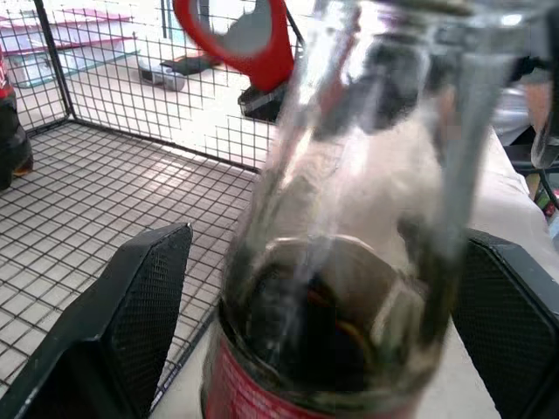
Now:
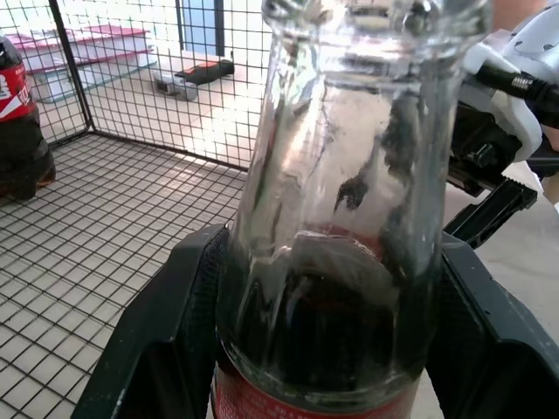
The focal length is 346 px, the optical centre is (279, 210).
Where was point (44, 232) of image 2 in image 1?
[21, 226]
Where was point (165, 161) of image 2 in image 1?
[152, 153]
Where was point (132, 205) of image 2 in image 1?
[117, 199]
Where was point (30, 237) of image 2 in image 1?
[5, 231]
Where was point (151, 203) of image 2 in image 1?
[137, 197]
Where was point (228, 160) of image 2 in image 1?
[218, 154]
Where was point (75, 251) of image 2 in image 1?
[56, 247]
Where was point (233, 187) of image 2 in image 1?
[224, 182]
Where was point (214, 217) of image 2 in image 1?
[204, 213]
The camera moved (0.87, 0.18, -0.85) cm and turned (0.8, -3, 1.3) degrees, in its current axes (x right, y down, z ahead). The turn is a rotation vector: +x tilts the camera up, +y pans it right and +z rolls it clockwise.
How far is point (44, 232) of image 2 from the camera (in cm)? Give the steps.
Match in image 1: (21, 226)
Lens distortion: too large to triangulate
Depth by eye ~ 25.3 cm
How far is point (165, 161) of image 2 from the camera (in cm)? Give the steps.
Match in image 1: (152, 153)
Lens distortion: small
With the camera's turn undone = (152, 153) rotated by (-0.8, 3, -1.3) degrees = (171, 162)
Disparity in x = 171 - 165 = 6 px, too small to triangulate
Depth by eye ~ 34.7 cm
